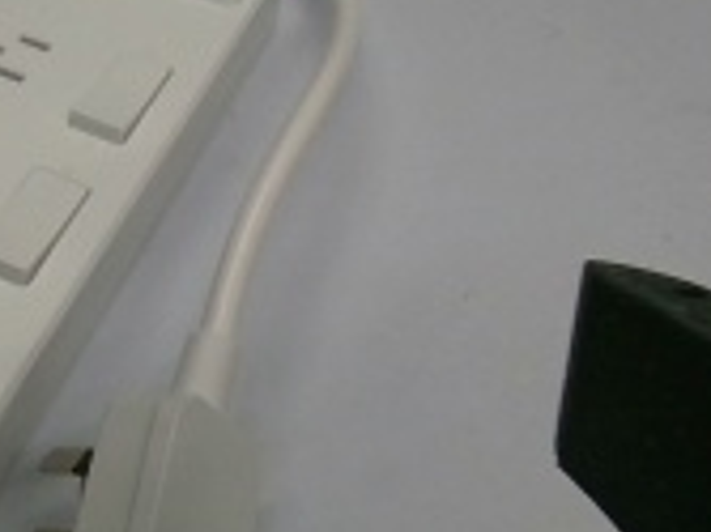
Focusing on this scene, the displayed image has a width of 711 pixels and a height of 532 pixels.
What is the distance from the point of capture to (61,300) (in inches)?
6.82

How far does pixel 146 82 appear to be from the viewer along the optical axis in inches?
8.42

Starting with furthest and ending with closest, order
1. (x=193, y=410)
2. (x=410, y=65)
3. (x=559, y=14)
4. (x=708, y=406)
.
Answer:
(x=559, y=14) → (x=410, y=65) → (x=193, y=410) → (x=708, y=406)

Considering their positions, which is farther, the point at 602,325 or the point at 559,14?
the point at 559,14

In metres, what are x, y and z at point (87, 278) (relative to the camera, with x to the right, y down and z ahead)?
(-0.054, 0.003, 0.180)

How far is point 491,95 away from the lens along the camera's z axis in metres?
0.278

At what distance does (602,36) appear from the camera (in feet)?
1.013

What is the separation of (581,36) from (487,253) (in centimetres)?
10.1

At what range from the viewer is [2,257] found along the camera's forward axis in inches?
6.76

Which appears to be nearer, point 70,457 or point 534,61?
point 70,457

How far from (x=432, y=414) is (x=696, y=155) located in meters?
0.125

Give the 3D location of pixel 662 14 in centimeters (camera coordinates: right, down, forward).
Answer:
(9.6, -8.0, 32.3)

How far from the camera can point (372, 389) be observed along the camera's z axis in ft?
0.679

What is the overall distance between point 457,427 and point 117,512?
8.7 centimetres

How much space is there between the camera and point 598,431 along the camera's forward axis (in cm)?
10.4

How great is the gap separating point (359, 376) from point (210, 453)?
0.187 feet

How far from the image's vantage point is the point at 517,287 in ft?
0.772
